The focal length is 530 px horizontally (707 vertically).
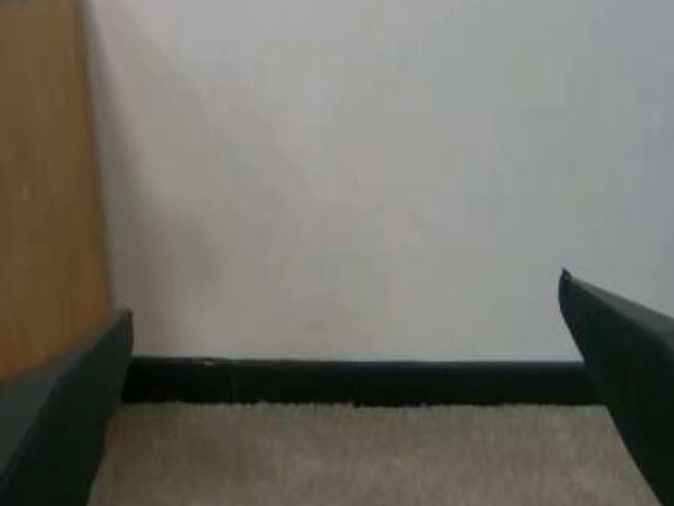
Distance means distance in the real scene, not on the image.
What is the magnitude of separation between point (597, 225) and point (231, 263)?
46.3 cm

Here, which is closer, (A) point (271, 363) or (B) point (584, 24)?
(B) point (584, 24)

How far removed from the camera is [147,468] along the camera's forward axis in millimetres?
637

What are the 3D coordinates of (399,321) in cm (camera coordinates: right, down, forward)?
(8.3, 6.8, 70.9)

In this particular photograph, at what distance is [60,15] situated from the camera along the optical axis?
512 mm

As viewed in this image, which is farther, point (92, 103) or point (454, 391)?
point (454, 391)

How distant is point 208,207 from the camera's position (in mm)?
645

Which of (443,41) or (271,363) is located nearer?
(443,41)

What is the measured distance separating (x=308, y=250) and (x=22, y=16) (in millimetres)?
363

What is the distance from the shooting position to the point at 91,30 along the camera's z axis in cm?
57.2

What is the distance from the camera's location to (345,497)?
0.629 metres

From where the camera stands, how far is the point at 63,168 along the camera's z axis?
20.66 inches

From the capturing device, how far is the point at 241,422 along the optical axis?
70.2cm

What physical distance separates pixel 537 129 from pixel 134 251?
0.508 m

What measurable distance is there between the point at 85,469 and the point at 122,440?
629 millimetres

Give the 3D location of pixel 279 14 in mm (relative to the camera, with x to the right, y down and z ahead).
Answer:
(-64, -198, 579)

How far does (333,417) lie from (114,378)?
628 mm

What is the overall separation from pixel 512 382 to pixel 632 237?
20.7 centimetres

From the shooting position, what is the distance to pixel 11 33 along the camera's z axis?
42.4 centimetres

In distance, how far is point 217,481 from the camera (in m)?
0.630

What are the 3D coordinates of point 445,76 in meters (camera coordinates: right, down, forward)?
(0.123, -0.151, 0.609)
